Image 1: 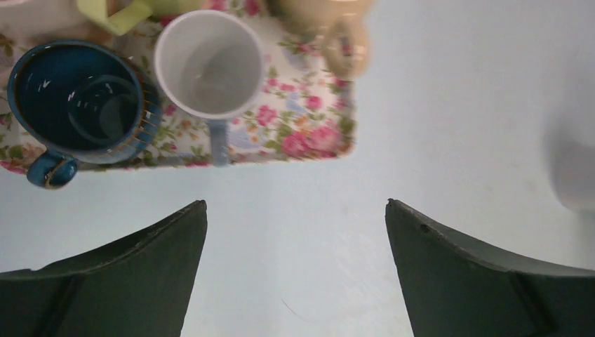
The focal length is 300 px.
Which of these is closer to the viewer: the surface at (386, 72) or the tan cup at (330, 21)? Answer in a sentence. The closer one is the tan cup at (330, 21).
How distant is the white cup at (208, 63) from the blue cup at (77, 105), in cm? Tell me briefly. About 10.7cm apart.
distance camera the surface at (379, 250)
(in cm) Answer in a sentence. The camera is 32.1cm from the surface at (379, 250).
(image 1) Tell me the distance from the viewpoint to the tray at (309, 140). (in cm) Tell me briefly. 29.9cm, roughly.
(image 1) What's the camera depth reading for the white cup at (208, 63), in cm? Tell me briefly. Close to 25.0cm.
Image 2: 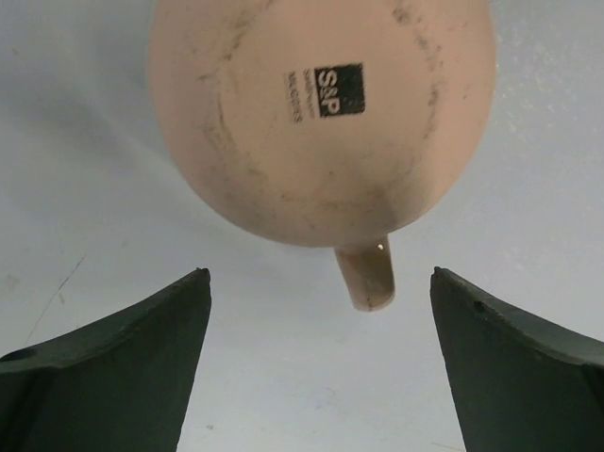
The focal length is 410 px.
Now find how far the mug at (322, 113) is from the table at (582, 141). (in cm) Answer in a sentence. They're about 15.6cm apart.
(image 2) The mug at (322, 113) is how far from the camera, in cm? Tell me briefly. Approximately 9.1cm.
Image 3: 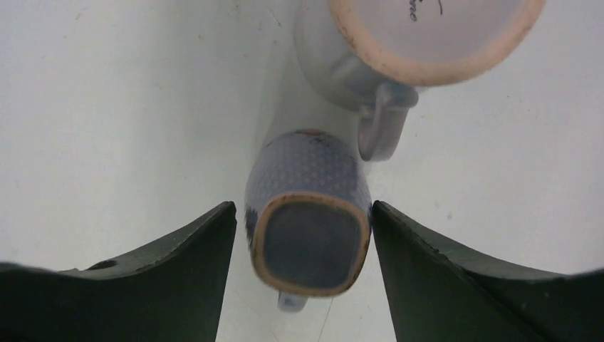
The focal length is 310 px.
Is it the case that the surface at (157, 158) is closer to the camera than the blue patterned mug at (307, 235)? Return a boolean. false
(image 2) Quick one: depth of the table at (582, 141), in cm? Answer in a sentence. The depth is 18.2cm.
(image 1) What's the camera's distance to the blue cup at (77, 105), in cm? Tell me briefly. Maybe 23.4cm.
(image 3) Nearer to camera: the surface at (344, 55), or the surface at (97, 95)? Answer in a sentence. The surface at (344, 55) is closest.
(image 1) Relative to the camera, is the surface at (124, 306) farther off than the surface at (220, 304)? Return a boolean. false
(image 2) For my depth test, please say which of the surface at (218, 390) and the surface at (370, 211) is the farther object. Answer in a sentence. The surface at (218, 390) is further.
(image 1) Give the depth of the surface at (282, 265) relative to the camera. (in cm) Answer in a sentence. It's 29.5cm away.
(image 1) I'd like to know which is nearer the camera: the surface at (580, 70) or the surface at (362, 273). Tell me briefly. The surface at (362, 273).
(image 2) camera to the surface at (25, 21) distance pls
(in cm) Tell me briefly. Estimated at 16.1cm.
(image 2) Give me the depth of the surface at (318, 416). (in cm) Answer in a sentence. That's 24.8cm.
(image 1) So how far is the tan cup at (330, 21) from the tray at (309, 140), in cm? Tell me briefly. About 11.2cm.
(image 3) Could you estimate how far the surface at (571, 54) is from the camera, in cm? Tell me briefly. Roughly 18.2cm from the viewpoint.
